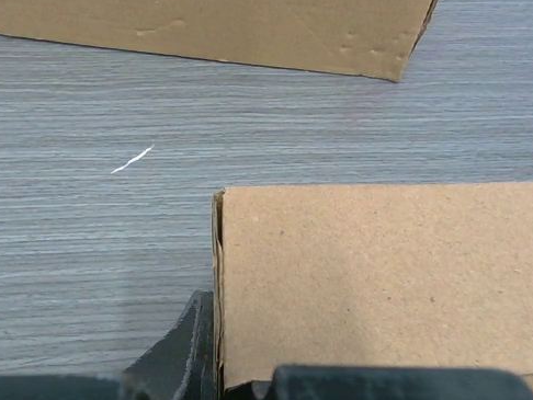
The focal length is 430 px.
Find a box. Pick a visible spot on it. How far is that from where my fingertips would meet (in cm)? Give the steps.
Where the fingertips would meet: pixel (224, 308), depth: about 14.9 cm
Box: pixel (363, 33), depth: about 22.5 cm
Forward = object depth - fingertip depth = 22.5 - 14.9 = 7.6 cm
Right of the fingertips: about 7.1 cm
Down from the fingertips: about -13.5 cm
Straight-line distance = sqrt(forward^2 + right^2 + down^2) = sqrt(7.6^2 + 7.1^2 + (-13.5)^2) = 17.0 cm
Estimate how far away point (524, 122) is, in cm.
23.4
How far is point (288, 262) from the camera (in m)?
0.093
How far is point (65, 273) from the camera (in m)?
0.186
